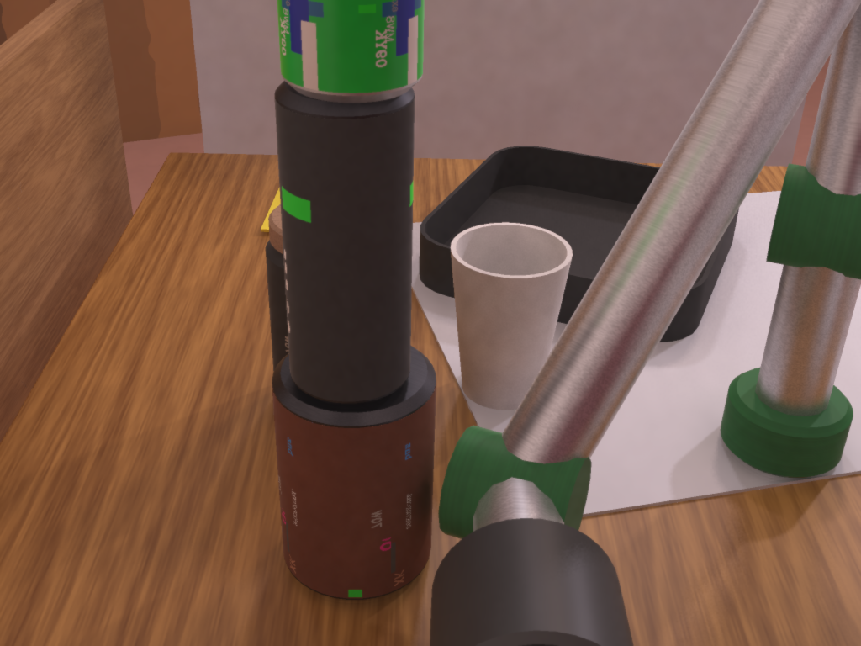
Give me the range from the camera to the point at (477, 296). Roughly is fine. Around 581 mm.
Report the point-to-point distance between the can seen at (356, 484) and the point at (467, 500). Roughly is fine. Around 49 mm.
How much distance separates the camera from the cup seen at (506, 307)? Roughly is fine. Around 577 mm.
